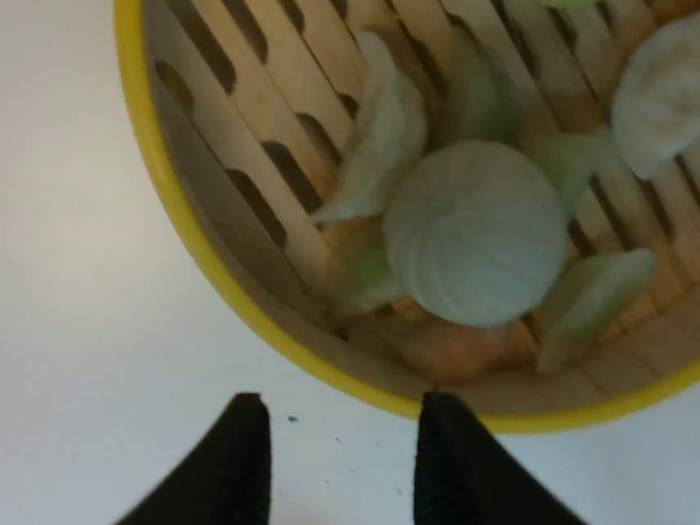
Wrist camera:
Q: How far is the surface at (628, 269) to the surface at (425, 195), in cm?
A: They're about 7.5 centimeters apart.
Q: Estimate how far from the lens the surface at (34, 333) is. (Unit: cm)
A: I'd say 25.7 centimeters.
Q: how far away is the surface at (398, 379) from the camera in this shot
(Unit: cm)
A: About 22.5 centimeters from the camera.
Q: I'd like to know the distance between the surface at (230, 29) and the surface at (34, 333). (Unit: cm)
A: About 12.5 centimeters.
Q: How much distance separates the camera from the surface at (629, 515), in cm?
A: 30.5 centimeters or so.
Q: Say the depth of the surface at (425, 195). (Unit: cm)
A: It's about 20.4 centimeters away.
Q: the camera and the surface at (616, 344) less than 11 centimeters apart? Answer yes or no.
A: no
